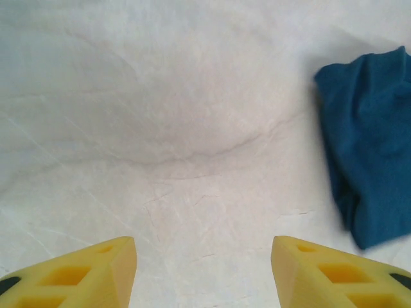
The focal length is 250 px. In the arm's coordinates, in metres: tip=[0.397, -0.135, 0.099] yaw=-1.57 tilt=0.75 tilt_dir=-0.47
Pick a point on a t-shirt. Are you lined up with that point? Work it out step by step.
T-shirt: pixel (372, 141)
Spot straight below the gripper: (155, 231)
Gap right in the picture ≈ 0.181 m
Gap up in the picture ≈ 0.069 m
Picture right, in the arm's axes = (cos(yaw), sin(yaw)) = (cos(-1.57), sin(-1.57)) = (0.001, -1.000)
Picture up, in the arm's axes = (-sin(yaw), cos(yaw)) = (1.000, 0.001)
Move = gap right × picture right + gap up × picture up = 0.181 × (0.001, -1.000) + 0.069 × (1.000, 0.001) = (0.069, -0.181) m
Goal = tip + move = (0.397, -0.135) + (0.069, -0.181) = (0.466, -0.316) m
Length of the move = √(0.069² + (-0.181)²) = 0.194 m
Lined up (within 0.02 m)? 0.194 ≥ 0.02, so no
